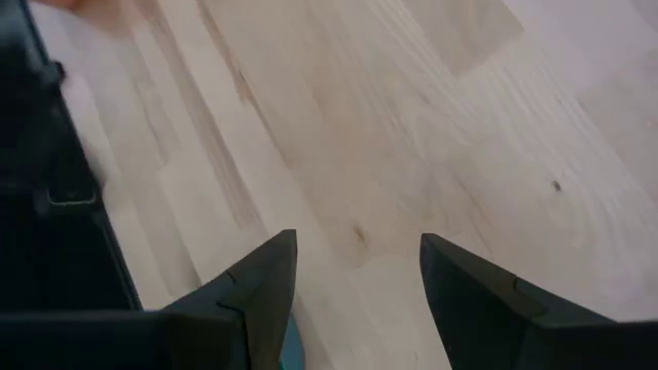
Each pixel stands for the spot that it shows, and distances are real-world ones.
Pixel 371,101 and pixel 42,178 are 35.2 cm apart.
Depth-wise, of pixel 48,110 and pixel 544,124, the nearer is pixel 544,124.
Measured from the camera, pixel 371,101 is 24.6 cm away.
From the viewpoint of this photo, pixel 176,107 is 33.0 cm away.
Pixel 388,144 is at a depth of 24.1 cm.
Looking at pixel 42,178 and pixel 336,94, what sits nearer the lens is pixel 336,94.
